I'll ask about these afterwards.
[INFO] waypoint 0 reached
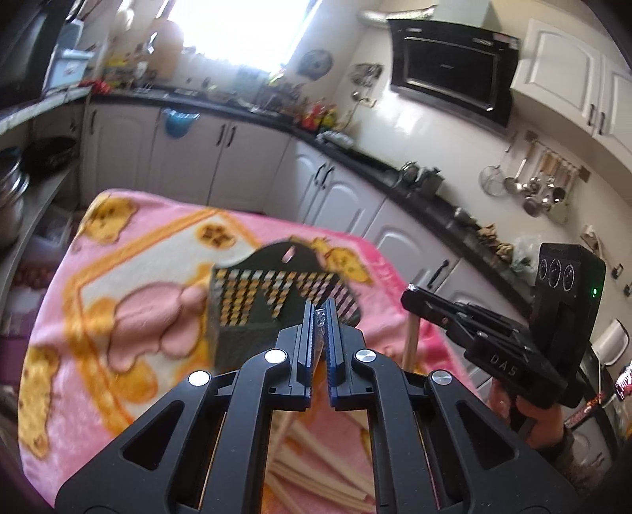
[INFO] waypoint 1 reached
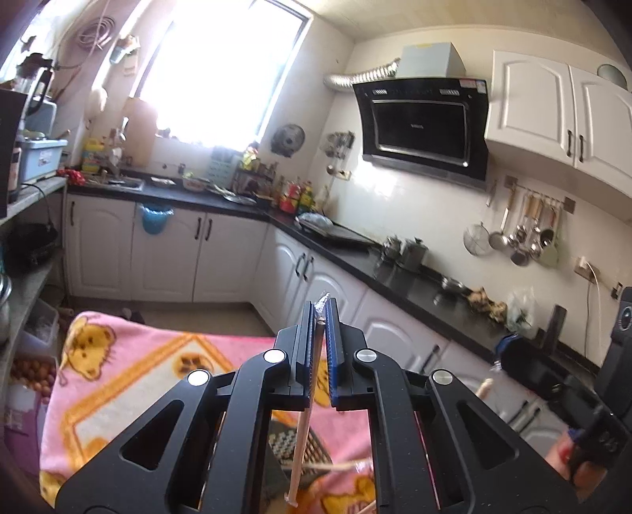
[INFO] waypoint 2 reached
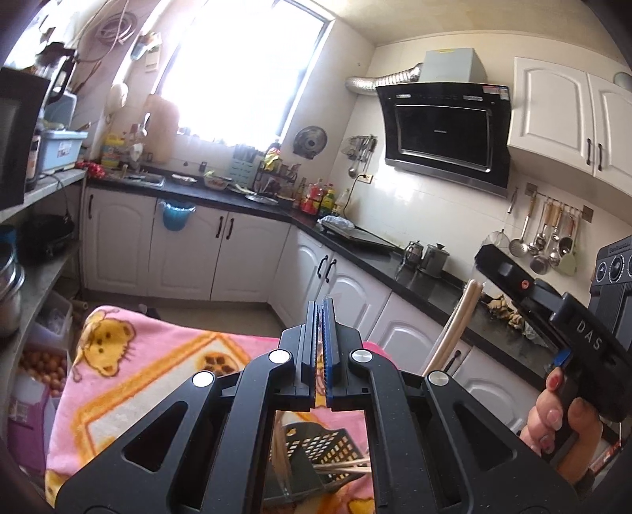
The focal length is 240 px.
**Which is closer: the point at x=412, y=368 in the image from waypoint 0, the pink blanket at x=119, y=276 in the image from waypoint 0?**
the point at x=412, y=368 in the image from waypoint 0

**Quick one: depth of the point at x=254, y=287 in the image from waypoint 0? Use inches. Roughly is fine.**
approx. 11 in

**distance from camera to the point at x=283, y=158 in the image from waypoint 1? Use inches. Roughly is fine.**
approx. 76 in

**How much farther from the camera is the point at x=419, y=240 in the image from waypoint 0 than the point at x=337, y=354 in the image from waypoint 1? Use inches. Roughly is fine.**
30 in

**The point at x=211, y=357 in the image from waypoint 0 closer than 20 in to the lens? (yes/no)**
yes

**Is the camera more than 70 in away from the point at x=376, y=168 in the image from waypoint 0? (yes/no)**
no

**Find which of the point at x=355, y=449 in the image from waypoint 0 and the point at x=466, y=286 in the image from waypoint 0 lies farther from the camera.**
the point at x=466, y=286 in the image from waypoint 0

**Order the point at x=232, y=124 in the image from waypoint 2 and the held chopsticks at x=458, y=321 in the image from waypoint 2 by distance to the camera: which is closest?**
the held chopsticks at x=458, y=321 in the image from waypoint 2

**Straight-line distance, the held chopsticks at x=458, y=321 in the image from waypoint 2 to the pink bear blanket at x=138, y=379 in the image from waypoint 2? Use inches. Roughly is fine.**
approx. 19 in

